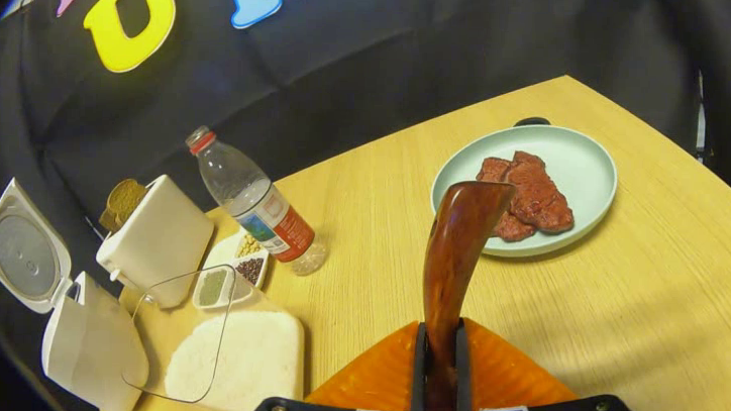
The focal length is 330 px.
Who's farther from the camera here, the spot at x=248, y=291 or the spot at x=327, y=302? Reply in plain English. the spot at x=248, y=291
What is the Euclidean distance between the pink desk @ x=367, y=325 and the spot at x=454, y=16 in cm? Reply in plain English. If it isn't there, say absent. absent
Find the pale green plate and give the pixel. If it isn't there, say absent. x=587, y=167
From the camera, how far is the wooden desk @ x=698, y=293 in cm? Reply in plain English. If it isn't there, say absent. The camera is 12.9 centimeters from the wooden desk @ x=698, y=293.
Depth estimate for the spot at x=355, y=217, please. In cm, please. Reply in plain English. Its depth is about 42.6 centimeters.
